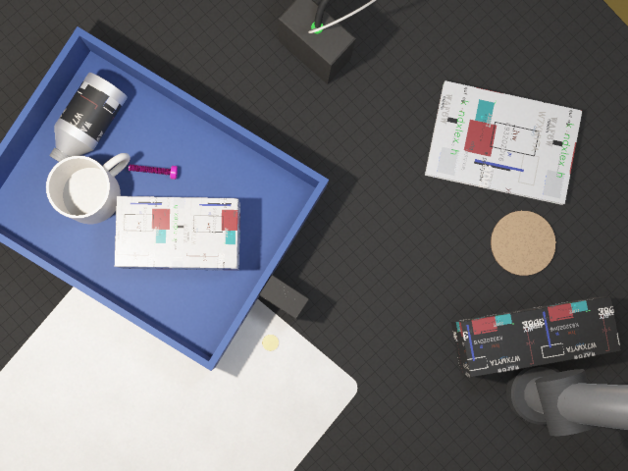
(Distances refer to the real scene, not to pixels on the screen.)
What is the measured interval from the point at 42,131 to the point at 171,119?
18.3 cm

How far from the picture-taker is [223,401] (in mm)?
1279

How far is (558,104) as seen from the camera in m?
1.33

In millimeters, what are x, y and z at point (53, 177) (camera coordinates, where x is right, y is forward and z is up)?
(-349, 1224, 78)

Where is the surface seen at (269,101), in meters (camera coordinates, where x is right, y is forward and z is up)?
(-0.064, 1.318, 0.193)

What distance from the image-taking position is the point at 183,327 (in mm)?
1283

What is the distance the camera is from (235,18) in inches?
52.25

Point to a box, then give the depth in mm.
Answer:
(284, 296), 1223 mm

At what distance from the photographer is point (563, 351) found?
1230mm

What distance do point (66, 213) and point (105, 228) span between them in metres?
0.07

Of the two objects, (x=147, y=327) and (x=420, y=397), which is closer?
(x=147, y=327)

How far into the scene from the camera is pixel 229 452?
50.11 inches

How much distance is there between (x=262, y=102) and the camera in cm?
131.8

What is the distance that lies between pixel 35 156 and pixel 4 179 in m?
0.05

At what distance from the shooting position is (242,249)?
1295mm

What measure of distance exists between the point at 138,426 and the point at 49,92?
477mm

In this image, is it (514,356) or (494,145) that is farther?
(494,145)
